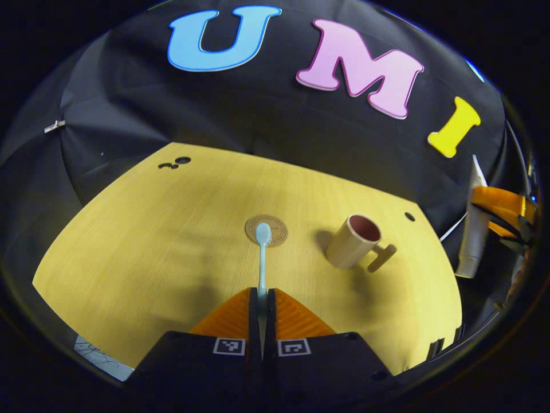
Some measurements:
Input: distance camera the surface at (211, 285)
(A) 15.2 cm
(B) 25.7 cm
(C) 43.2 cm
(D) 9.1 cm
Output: B
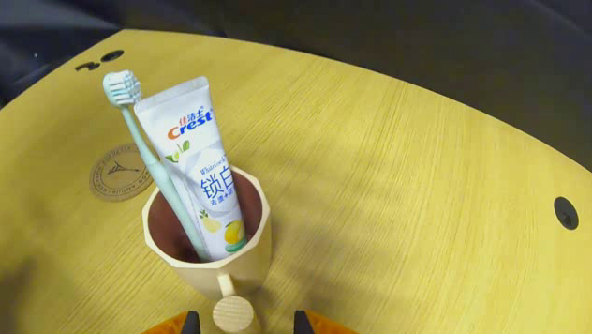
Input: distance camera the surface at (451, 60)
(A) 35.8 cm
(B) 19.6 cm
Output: A
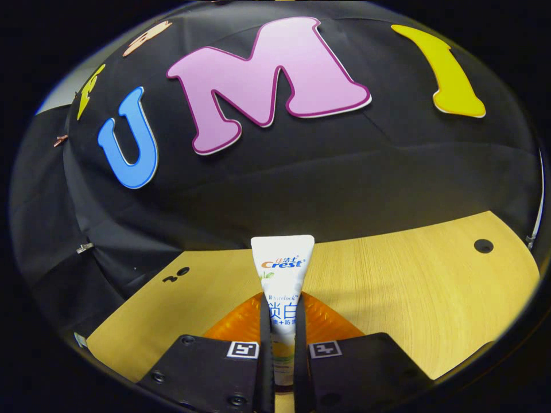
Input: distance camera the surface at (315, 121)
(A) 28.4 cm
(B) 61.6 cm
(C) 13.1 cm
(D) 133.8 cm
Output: A
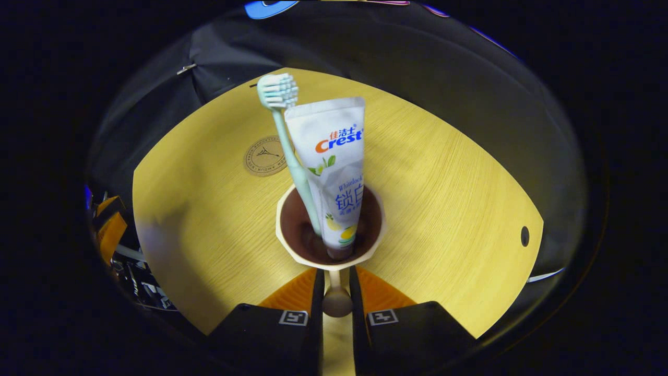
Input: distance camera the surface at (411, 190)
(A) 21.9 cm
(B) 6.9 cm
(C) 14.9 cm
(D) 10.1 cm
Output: A
